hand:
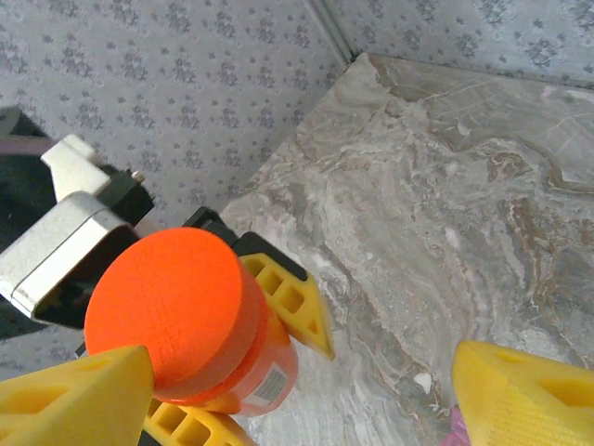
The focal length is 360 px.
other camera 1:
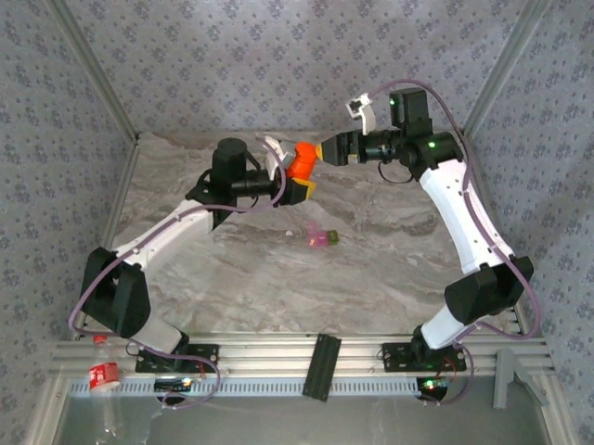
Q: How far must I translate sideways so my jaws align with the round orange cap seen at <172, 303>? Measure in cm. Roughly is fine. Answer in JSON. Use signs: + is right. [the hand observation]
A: {"right_cm": -4}
